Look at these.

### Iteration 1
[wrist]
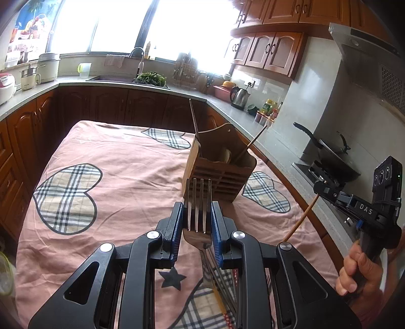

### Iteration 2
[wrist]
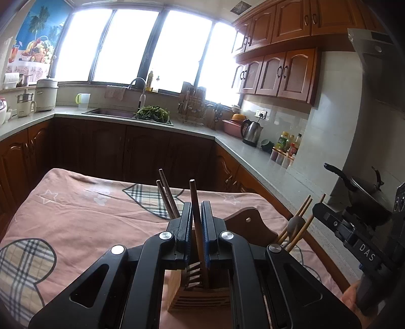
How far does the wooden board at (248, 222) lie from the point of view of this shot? Roughly 6.7 in from the viewpoint.
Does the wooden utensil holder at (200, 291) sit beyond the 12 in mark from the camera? nope
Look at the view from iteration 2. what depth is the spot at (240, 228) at Looks like 6.7 in.
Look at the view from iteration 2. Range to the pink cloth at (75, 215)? The camera is 10.5 in from the pink cloth at (75, 215).
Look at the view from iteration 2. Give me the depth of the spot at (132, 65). About 58.2 in from the camera.
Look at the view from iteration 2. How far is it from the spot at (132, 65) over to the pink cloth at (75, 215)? It comes to 72.7 in.
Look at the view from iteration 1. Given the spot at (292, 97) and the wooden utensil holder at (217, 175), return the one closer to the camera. The wooden utensil holder at (217, 175) is nearer the lens.
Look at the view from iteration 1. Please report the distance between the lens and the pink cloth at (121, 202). 11.6 in from the camera.
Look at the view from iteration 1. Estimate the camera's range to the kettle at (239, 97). I'd estimate 57.8 in.
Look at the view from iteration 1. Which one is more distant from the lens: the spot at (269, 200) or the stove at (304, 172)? That's the stove at (304, 172).
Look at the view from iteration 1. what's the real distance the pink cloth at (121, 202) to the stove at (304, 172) Best guess: 29.3 in.
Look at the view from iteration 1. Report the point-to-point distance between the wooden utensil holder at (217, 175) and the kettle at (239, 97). I'd say 55.0 in.
